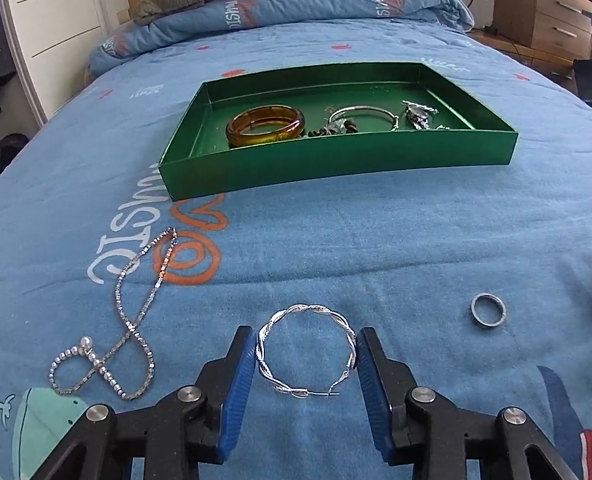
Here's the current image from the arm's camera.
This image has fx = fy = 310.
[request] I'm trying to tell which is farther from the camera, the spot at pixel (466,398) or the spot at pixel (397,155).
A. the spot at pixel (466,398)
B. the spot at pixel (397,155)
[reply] B. the spot at pixel (397,155)
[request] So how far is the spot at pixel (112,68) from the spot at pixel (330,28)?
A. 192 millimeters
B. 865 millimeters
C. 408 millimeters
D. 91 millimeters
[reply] B. 865 millimeters
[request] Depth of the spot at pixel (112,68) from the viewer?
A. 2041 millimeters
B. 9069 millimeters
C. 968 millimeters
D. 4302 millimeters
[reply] C. 968 millimeters
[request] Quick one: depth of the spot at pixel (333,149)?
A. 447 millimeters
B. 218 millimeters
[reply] B. 218 millimeters
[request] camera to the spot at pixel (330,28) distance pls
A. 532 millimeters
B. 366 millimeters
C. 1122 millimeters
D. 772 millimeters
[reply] D. 772 millimeters
